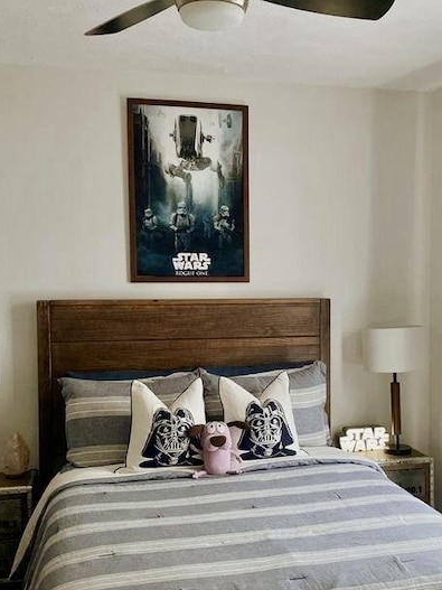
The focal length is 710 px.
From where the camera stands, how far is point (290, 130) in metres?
4.10

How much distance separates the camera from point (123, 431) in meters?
3.39

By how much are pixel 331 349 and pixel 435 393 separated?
26.7 inches

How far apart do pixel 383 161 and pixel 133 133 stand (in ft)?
4.78

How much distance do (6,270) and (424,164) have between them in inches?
97.0

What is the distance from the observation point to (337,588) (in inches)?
79.5

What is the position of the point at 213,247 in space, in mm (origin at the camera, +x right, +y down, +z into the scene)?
(-41, -259, 3992)

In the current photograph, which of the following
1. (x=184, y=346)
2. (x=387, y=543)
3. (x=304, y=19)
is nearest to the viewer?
(x=387, y=543)

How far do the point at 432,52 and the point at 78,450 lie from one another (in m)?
2.58

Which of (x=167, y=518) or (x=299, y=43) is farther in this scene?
(x=299, y=43)

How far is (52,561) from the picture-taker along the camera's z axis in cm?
235

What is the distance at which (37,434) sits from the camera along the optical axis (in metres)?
3.82

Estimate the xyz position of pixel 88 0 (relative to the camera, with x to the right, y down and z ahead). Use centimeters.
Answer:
(-52, -117, 293)

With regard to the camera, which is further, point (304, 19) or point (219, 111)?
point (219, 111)

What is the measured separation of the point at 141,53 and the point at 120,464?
2.00 meters

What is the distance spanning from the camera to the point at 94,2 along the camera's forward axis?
2949mm

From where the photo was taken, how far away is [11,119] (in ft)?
12.5

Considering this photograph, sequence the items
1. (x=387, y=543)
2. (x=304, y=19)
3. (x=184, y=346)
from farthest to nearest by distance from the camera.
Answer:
(x=184, y=346) → (x=304, y=19) → (x=387, y=543)

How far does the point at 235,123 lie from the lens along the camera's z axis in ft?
13.2

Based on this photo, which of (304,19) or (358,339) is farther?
(358,339)

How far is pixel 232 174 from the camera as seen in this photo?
401 cm

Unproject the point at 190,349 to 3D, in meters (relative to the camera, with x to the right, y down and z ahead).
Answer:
(-0.16, 0.30, 3.89)

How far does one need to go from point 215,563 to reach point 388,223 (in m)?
2.59
